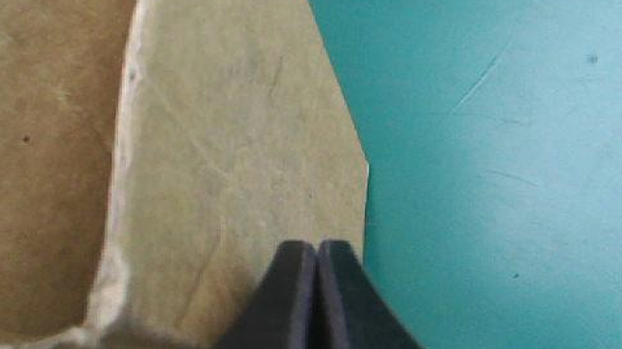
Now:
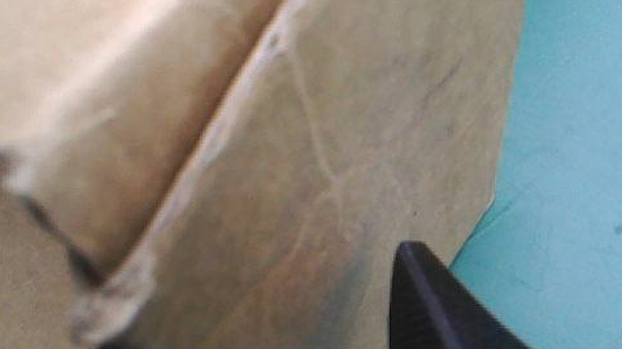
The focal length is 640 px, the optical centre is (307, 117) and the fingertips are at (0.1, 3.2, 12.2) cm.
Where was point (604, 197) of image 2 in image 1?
[577, 34]
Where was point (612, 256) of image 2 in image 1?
[590, 82]
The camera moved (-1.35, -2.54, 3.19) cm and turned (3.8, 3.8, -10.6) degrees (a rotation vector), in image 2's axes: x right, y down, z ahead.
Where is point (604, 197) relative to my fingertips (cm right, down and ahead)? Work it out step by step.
Same point in image 1: (577, 34)
Lens distortion: small
Without the rotation = (577, 34) rotated by (-3.8, -3.8, 10.6) degrees = (534, 124)
Disparity in y = 124 - 197 = -73 px
Pixels from centre = 124 - 117 = 7 px
Depth = (focal length * move down - pixels from centre * move ahead) / disparity = (640 * (-2.54) - 7 * 3.19) / (-73) = (-1625.6 - 22.33) / (-73) = -1647.93 / (-73) = 22.6 cm
Right of the camera = (x - centre x) * depth / focal length = (604 - 307) * 22.6 / 640 = 10.5 cm
Down from the camera = (y - centre y) * depth / focal length = (197 - 117) * 22.6 / 640 = 2.8 cm
Offset = (right, down, depth) - fingertips = (10.5, 2.8, 22.6) - (0.1, 3.2, 12.2) = (10.4, -0.4, 10.4) cm
Between the fingers? no
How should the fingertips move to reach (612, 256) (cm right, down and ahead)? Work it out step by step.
Same point in image 1: (590, 82)
Lens distortion: small
Without the rotation = (590, 82) rotated by (-3.8, -3.8, 10.6) degrees = (539, 172)
Disparity in y = 172 - 256 = -84 px
Pixels from centre = 172 - 117 = 55 px
Depth = (focal length * move down - pixels from centre * move ahead) / disparity = (640 * (-2.54) - 55 * 3.19) / (-84) = (-1625.6 - 175.45) / (-84) = -1801.05 / (-84) = 21.4 cm
Right of the camera = (x - centre x) * depth / focal length = (612 - 307) * 21.4 / 640 = 10.2 cm
Down from the camera = (y - centre y) * depth / focal length = (256 - 117) * 21.4 / 640 = 4.6 cm
Offset = (right, down, depth) - fingertips = (10.2, 4.6, 21.4) - (0.1, 3.2, 12.2) = (10.1, 1.4, 9.2) cm
Between the fingers? no
